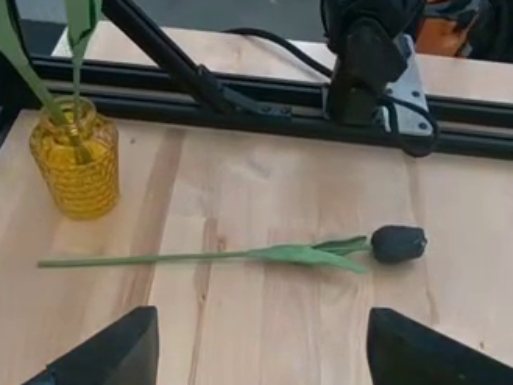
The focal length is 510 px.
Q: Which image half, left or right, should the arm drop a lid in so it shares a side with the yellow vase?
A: Left
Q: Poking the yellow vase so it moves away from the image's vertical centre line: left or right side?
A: Right
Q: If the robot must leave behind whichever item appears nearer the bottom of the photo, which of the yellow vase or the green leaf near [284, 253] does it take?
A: The yellow vase
